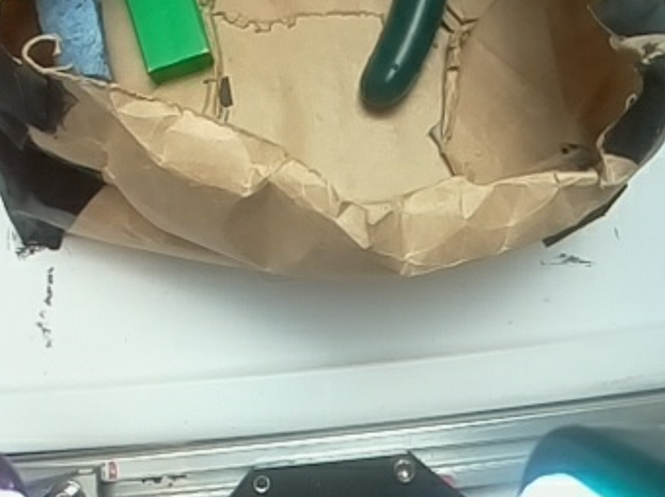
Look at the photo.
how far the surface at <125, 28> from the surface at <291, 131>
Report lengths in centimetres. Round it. 9 centimetres
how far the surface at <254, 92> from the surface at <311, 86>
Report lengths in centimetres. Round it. 3 centimetres
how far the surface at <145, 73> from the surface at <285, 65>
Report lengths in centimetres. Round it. 7 centimetres
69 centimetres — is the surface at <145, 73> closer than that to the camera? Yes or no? Yes
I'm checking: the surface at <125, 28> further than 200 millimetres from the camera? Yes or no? Yes
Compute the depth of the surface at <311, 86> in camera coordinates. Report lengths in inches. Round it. 12 inches
